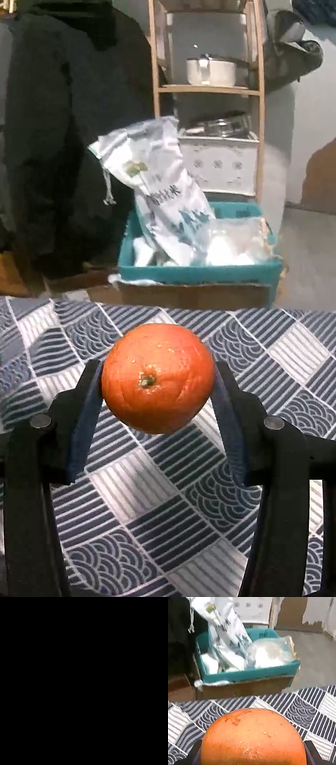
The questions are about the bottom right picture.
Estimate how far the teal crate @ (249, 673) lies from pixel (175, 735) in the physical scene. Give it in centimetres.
32.2
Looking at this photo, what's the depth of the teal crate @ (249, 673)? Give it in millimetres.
586
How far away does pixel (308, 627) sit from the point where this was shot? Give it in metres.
1.861
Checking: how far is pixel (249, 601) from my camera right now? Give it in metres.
0.745
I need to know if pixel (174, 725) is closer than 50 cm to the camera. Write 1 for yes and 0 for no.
1
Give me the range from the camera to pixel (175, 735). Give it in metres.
0.332
